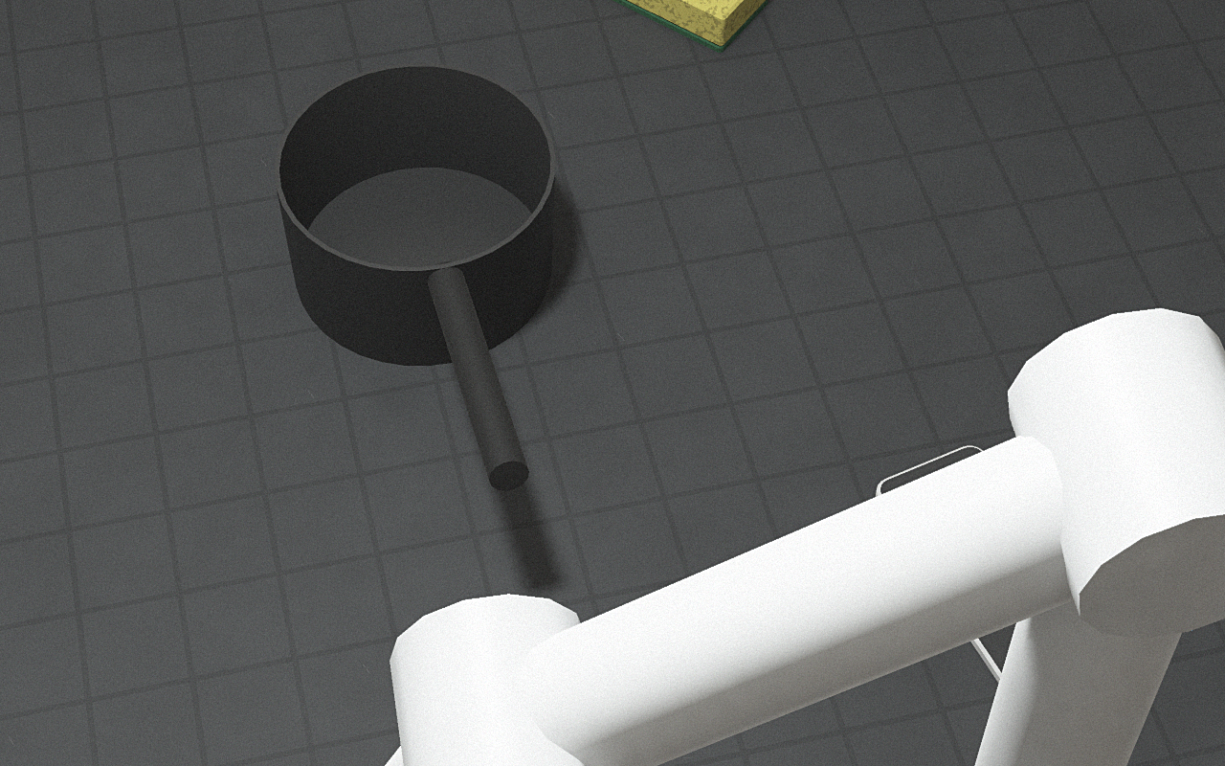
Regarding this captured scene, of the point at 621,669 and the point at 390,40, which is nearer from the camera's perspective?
the point at 621,669

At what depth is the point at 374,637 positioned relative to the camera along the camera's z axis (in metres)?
1.217

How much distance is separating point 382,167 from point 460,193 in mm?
55

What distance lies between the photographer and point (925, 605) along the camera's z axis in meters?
0.559

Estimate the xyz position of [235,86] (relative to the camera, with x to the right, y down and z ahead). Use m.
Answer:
(-0.257, -0.202, 1.472)

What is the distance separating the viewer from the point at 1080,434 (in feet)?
1.782

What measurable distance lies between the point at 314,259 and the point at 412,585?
20.5 cm

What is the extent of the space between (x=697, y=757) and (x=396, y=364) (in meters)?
0.322

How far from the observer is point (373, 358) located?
1.333 metres

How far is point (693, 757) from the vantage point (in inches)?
46.29

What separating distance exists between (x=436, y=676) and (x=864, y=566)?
129 mm

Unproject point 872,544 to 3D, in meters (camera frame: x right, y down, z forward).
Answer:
(0.068, 0.042, 0.565)

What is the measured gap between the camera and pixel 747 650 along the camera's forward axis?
574 mm

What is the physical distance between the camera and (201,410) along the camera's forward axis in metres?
1.309

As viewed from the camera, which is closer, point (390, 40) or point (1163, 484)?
point (1163, 484)

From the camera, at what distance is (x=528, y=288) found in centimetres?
132.7

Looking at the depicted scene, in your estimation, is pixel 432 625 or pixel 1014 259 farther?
pixel 1014 259

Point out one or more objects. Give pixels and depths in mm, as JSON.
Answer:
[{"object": "pot", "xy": [420, 205], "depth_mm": 1405}]
